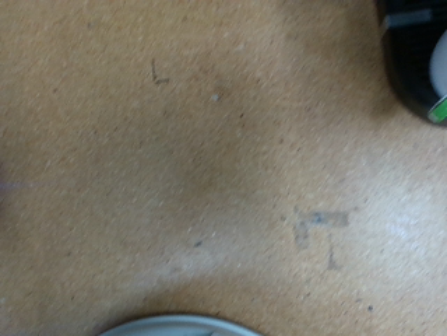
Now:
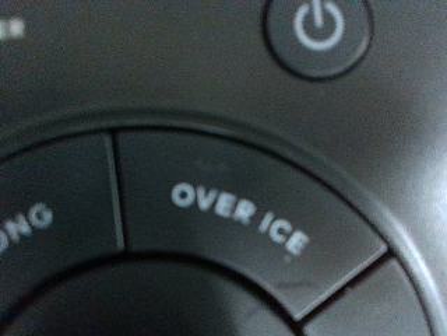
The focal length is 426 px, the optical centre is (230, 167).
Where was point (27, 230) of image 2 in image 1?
out of view
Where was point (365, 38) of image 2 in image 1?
out of view
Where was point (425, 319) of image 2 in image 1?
out of view
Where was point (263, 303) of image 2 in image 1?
out of view
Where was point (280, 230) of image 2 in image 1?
out of view
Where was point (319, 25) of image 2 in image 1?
out of view
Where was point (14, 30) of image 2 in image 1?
out of view
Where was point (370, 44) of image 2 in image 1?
out of view
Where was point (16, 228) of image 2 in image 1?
out of view
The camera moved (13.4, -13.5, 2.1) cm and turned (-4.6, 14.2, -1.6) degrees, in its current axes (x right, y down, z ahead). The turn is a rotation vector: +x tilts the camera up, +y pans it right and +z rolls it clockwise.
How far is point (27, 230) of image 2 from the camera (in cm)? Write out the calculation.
Same point in image 1: out of view, so can't triangulate
Depth ≈ 4.4 cm
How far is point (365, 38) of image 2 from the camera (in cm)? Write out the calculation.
Same point in image 1: out of view, so can't triangulate
Depth ≈ 4.8 cm
